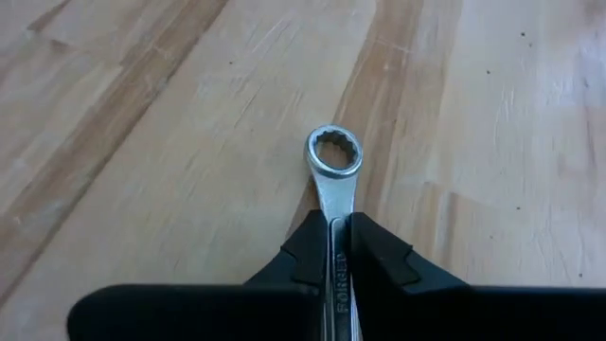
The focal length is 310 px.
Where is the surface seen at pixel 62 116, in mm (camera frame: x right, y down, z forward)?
(-92, -21, 114)

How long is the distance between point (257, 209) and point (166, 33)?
0.088 m

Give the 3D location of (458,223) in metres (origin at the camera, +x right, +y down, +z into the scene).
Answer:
(0.062, 0.020, 0.124)

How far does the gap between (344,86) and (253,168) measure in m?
0.056

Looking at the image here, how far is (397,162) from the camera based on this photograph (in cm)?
12.9

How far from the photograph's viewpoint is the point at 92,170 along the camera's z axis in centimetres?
10.9

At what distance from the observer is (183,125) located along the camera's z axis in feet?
0.394

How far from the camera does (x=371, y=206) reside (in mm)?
121

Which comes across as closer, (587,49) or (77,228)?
(77,228)

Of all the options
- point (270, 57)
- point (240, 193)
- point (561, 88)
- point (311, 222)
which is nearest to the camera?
point (311, 222)

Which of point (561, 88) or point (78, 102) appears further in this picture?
point (561, 88)

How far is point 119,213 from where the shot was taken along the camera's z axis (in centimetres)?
10.6

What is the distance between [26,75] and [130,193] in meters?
0.064

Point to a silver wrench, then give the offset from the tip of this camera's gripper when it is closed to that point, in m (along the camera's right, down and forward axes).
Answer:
[333,155], offset (0.001, -0.026, 0.014)

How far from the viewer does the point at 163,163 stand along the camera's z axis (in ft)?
0.373

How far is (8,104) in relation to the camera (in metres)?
0.112

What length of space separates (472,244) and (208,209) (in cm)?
10.3

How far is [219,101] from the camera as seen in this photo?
0.126m
